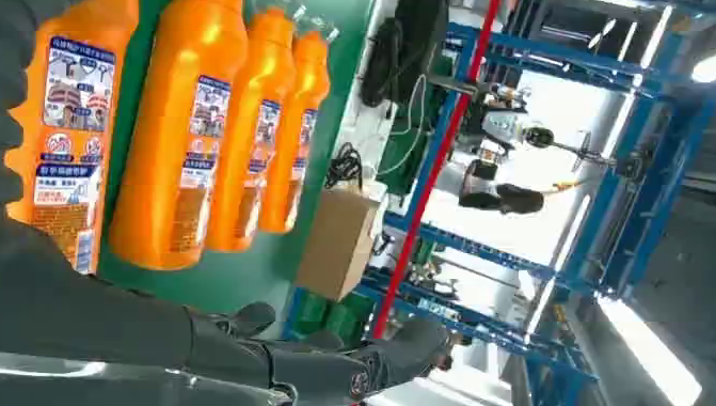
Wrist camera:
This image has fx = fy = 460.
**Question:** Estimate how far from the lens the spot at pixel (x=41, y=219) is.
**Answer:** Around 26.9 centimeters

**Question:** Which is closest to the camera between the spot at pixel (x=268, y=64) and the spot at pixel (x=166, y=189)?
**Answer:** The spot at pixel (x=166, y=189)

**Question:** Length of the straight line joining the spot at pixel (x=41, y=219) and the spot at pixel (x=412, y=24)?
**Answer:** Around 98.0 centimeters

